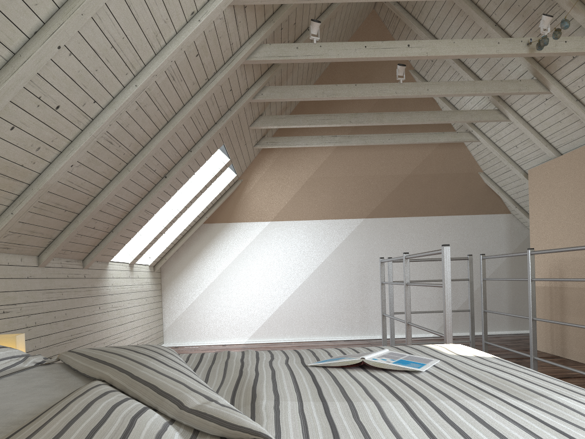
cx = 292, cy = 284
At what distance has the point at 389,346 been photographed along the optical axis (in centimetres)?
167

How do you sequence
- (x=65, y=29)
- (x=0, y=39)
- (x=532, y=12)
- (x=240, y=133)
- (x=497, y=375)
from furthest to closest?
(x=240, y=133) → (x=532, y=12) → (x=65, y=29) → (x=0, y=39) → (x=497, y=375)

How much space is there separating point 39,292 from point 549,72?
3399 millimetres

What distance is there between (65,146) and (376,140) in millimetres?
3105

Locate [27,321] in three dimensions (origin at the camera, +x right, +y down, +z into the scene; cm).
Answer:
(-132, 18, 251)

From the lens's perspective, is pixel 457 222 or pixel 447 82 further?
pixel 457 222

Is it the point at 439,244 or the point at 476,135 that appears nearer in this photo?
the point at 476,135

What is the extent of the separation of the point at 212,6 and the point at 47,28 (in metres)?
0.82

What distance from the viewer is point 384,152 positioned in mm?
4941

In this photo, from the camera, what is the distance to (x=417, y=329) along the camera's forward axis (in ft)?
17.8

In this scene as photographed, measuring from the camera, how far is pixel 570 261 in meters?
3.74

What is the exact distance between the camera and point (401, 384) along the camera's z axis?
1.03 m

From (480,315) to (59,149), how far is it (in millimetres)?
4599

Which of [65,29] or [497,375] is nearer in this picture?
[497,375]

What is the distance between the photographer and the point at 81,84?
1.81 meters

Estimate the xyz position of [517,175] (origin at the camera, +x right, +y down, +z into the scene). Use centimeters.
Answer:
(205, -99, 458)

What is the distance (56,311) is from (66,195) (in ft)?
2.58

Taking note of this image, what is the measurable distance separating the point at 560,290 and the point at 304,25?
271 cm

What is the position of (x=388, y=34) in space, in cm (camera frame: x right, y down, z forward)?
(82, -214, 429)

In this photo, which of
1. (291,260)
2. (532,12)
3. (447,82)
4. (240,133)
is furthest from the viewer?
(291,260)

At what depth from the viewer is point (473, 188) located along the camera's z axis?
17.1 ft

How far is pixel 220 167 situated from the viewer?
422cm

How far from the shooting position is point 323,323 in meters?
5.39
